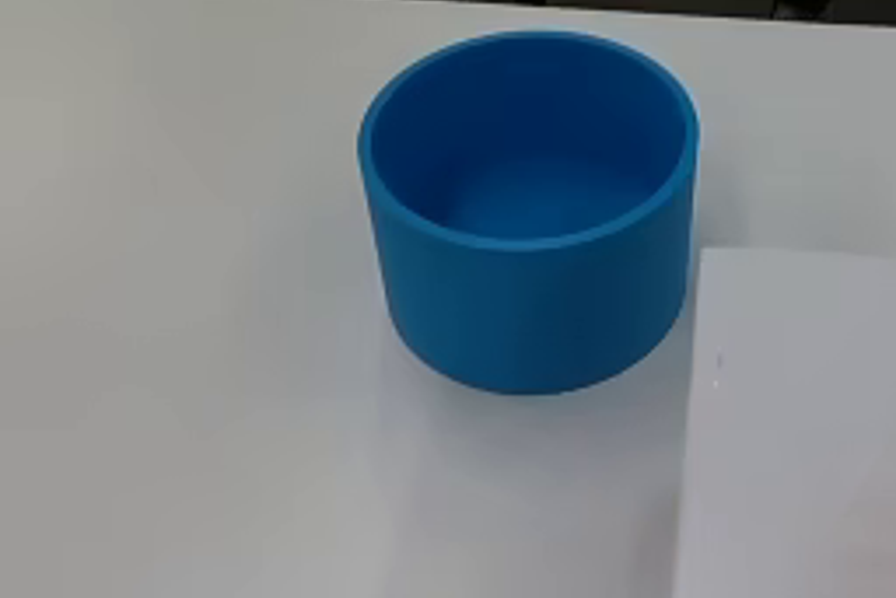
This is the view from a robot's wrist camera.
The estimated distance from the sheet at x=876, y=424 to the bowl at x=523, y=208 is 330 mm.
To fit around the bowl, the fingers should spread 150 mm.
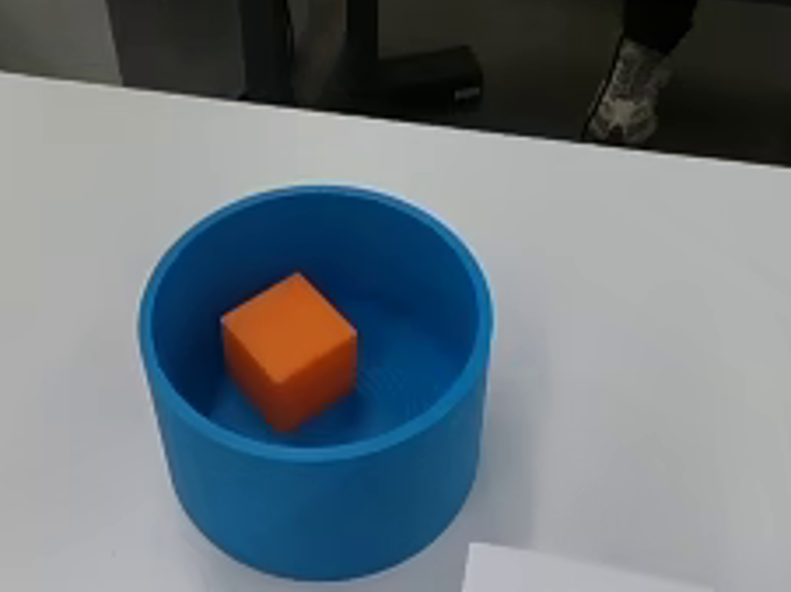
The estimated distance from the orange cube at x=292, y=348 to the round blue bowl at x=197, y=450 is 94 mm.
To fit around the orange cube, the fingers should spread 66 mm.
